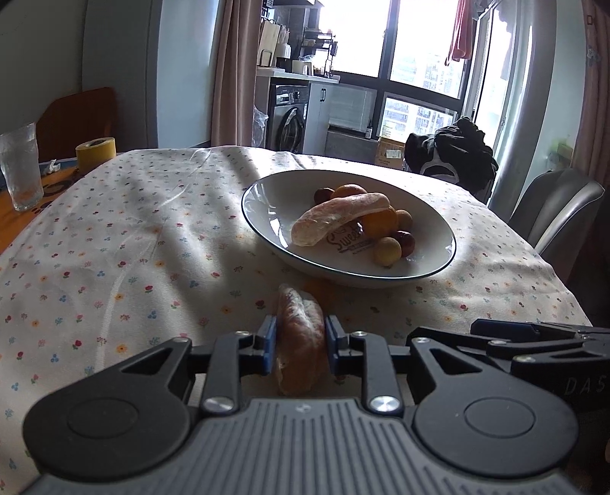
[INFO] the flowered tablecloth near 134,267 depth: 21 centimeters
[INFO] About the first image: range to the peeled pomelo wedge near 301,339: 12 centimeters
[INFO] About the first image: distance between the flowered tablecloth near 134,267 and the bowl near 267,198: 15 centimeters
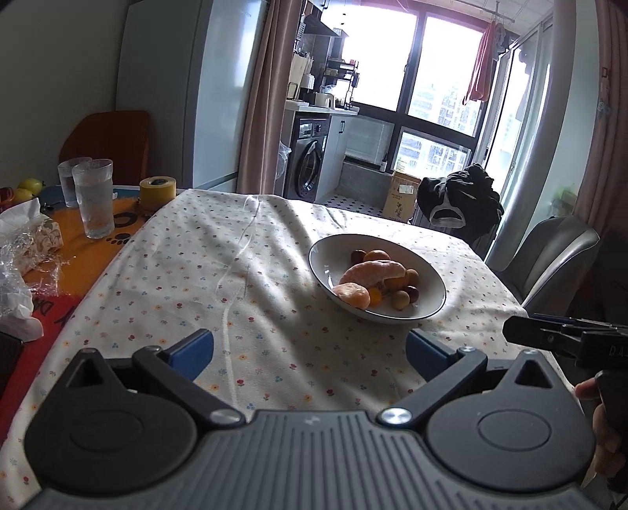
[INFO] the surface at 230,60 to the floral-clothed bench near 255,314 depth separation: 58 centimeters
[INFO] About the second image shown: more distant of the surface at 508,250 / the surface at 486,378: The surface at 508,250
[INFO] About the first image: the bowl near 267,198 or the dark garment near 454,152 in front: The bowl
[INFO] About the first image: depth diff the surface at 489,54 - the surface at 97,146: 99 centimeters
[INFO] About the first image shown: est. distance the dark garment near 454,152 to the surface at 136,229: 121 centimeters
